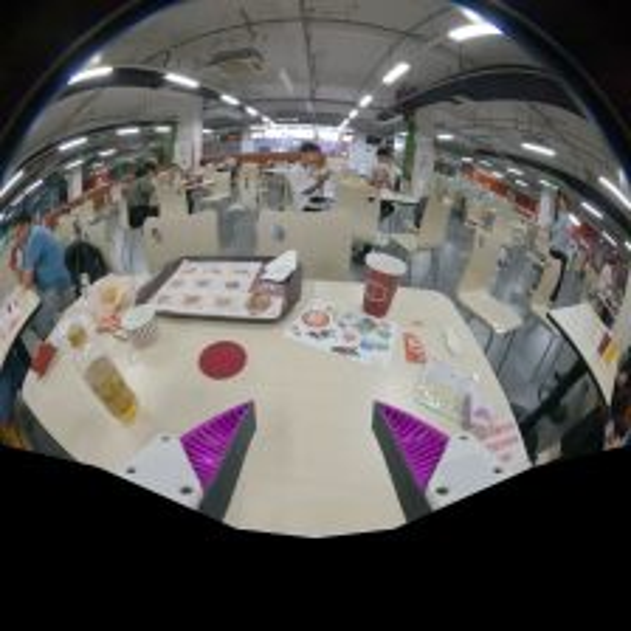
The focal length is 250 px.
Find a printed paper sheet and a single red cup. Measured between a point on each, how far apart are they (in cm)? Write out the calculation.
Printed paper sheet: pixel (345, 330), depth ≈ 50.1 cm
Single red cup: pixel (384, 283), depth ≈ 48.5 cm
Offset across the image ≈ 12.6 cm
Depth offset = 50.1 - 48.5 = 1.6 cm
Total distance = √(offset across the image² + depth offset²) = √(12.6² + 1.6²) = 12.7 cm
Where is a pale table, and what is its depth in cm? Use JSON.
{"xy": [297, 423], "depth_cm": 32.8}
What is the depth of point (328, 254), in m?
0.895
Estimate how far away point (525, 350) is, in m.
1.589
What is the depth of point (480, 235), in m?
1.083
